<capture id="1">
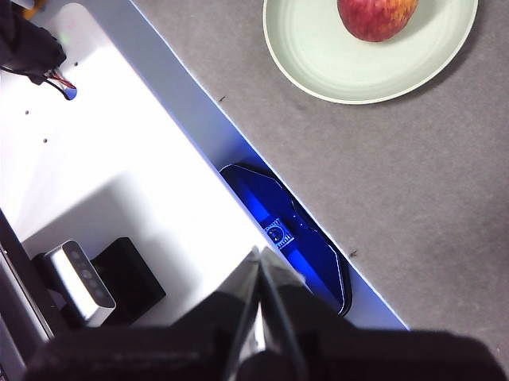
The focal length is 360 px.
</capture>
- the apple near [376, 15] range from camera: 31.2 cm
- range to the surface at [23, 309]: 26.8 cm
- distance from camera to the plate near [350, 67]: 37.0 cm
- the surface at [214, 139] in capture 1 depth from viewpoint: 124.2 cm
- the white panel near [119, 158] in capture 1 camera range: 41.9 cm
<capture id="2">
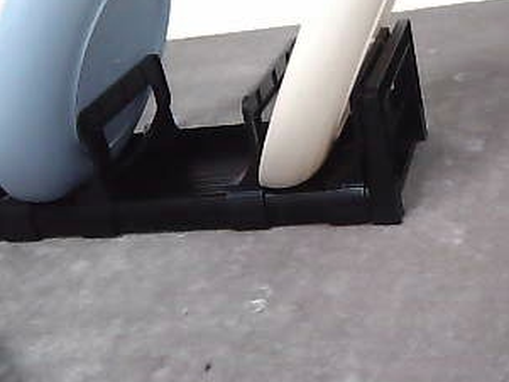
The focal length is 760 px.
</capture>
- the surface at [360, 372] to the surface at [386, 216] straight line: 12.0 cm
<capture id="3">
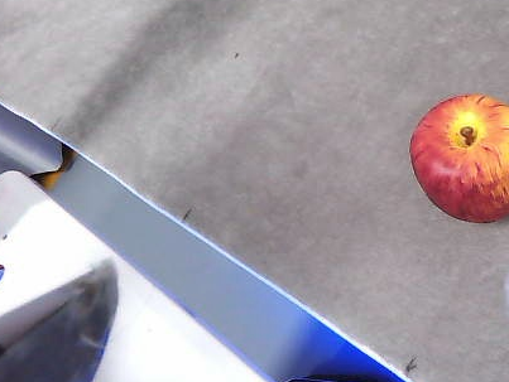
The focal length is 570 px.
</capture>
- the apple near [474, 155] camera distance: 29.8 cm
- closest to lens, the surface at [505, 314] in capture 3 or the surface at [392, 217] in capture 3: the surface at [505, 314] in capture 3
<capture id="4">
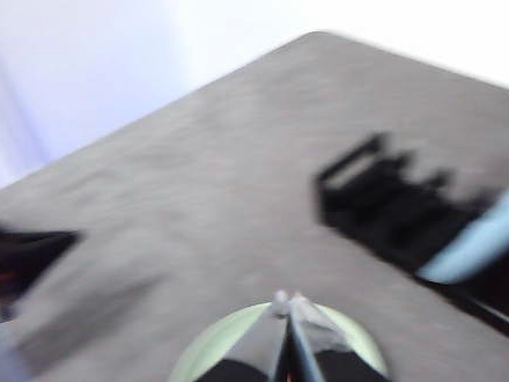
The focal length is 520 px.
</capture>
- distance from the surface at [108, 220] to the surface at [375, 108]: 45.3 cm
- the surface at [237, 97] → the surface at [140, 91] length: 59.0 cm
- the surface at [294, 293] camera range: 59.1 cm
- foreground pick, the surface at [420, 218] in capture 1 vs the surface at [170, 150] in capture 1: the surface at [420, 218] in capture 1
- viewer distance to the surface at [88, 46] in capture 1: 44.5 cm
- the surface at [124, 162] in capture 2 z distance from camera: 50.6 cm
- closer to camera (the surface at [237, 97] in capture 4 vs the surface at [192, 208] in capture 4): the surface at [192, 208] in capture 4
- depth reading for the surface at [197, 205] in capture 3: 47.2 cm
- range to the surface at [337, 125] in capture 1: 36.9 cm
